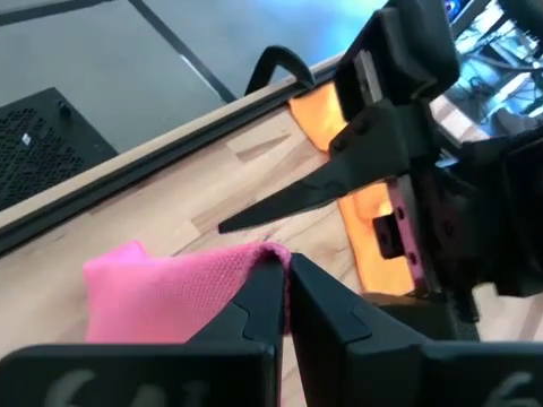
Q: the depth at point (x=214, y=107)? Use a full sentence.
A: The distance between the lens and point (x=214, y=107) is 172.4 cm.
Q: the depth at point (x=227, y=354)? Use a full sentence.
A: The distance between the lens and point (x=227, y=354) is 3.4 cm.
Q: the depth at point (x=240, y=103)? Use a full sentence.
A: The distance between the lens and point (x=240, y=103) is 54.5 cm.
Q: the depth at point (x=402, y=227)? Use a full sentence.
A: The distance between the lens and point (x=402, y=227) is 16.8 cm.
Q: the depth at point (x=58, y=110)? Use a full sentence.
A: The distance between the lens and point (x=58, y=110) is 73.7 cm.
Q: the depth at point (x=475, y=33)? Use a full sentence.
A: The distance between the lens and point (x=475, y=33) is 289.6 cm.
